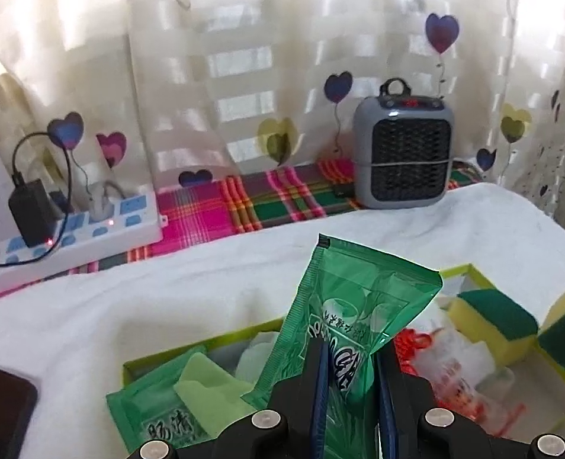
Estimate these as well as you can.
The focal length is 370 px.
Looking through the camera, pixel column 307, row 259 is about 13.4 inches away.
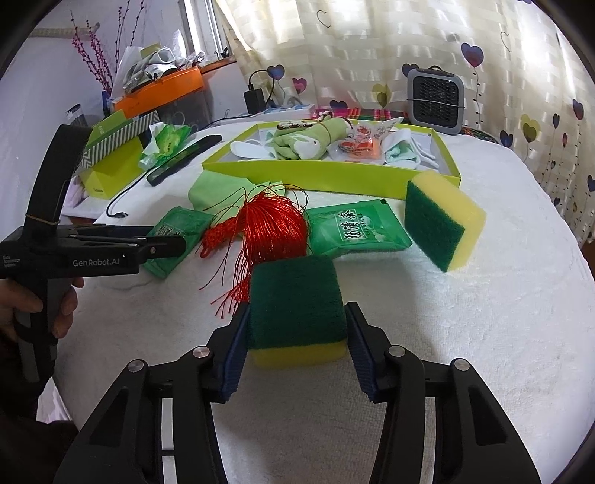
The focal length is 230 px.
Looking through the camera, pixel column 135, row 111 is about 17.4 inches away.
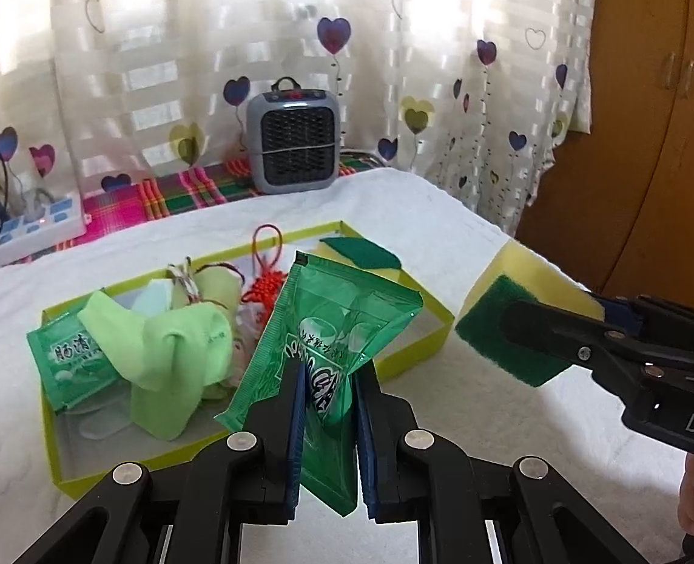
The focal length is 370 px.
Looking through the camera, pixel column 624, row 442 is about 8.4 inches away.
